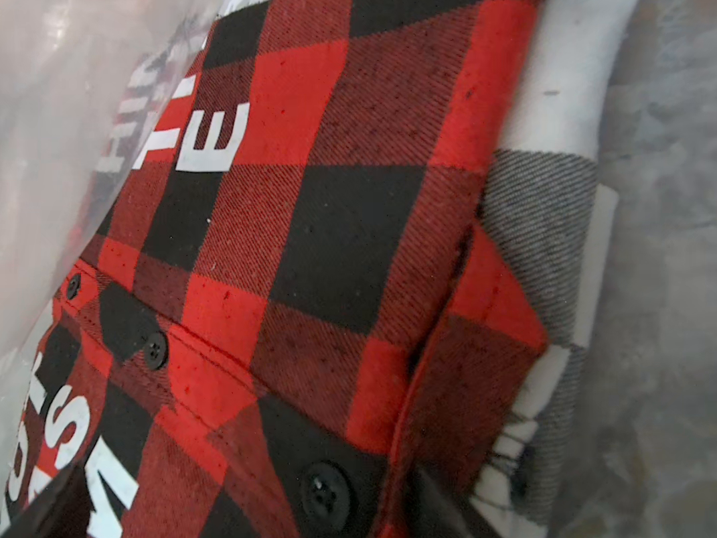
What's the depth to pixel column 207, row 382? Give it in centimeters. Pixel column 207, row 382 sits about 12.3 centimeters away.
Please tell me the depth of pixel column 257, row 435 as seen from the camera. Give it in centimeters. About 11.0 centimeters.
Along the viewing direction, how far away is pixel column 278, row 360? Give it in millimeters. About 113 millimeters.
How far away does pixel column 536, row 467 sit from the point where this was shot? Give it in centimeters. Approximately 10.5 centimeters.
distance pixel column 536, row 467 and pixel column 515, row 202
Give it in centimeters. Approximately 5.0 centimeters.
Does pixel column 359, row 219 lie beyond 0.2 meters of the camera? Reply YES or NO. NO
